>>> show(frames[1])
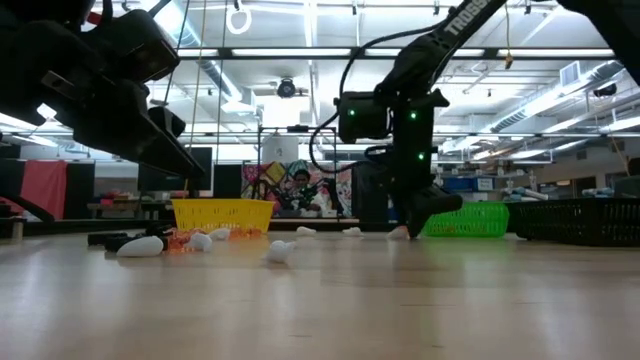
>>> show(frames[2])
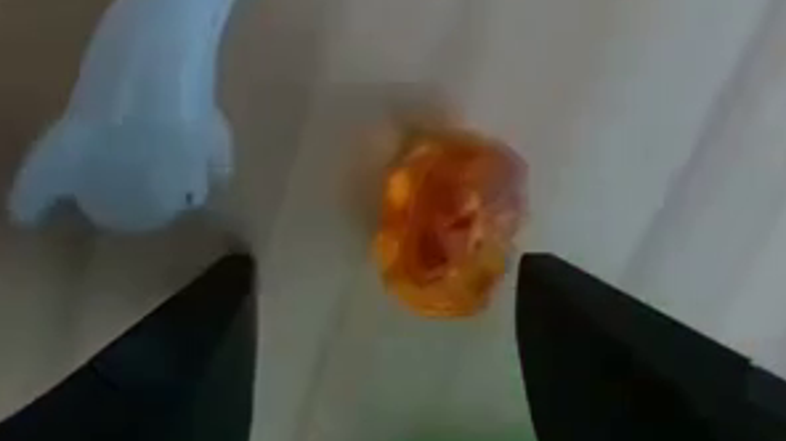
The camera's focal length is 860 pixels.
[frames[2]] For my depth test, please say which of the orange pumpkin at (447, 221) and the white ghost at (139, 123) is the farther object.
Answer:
orange pumpkin
